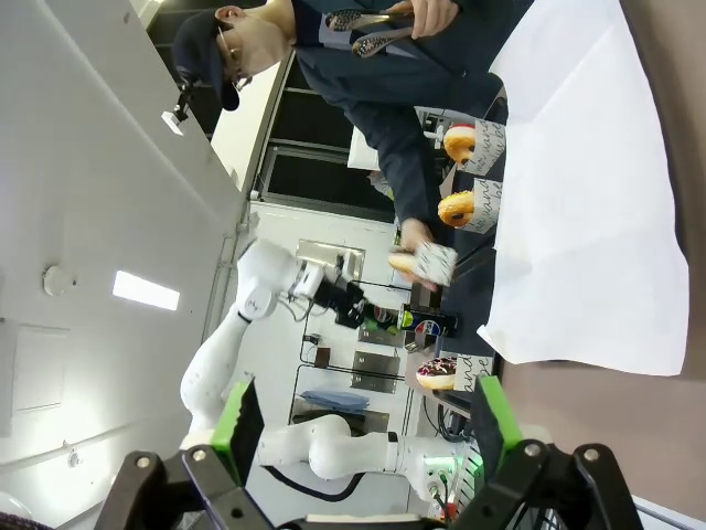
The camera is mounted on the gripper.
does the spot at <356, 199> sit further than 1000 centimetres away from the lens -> no
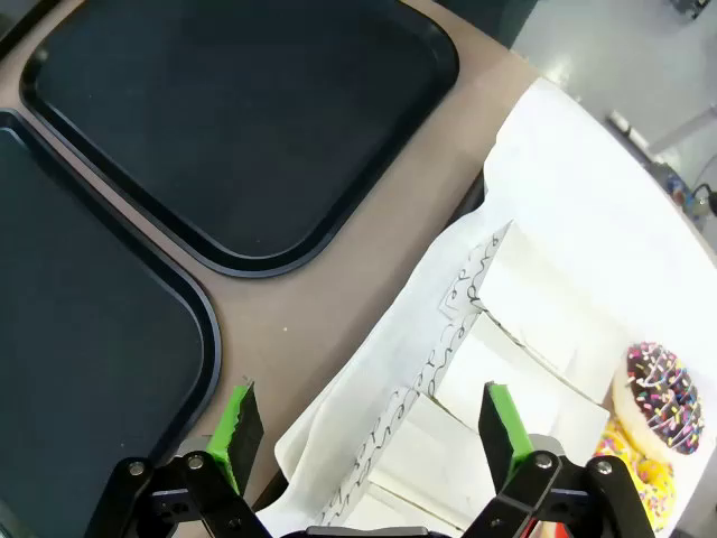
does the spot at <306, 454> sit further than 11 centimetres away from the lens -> yes
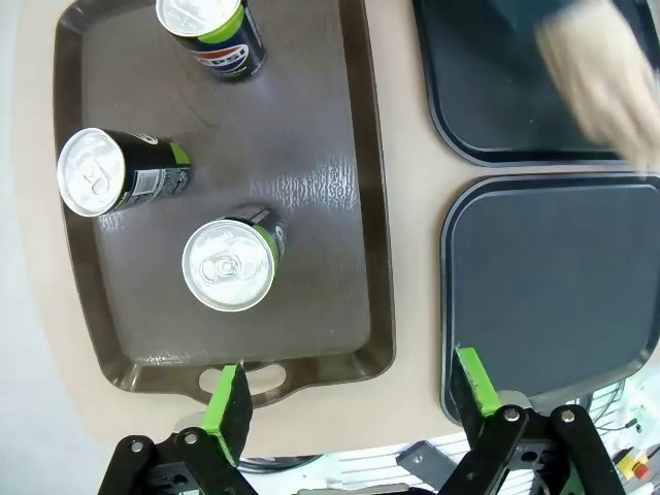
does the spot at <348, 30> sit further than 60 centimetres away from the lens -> no
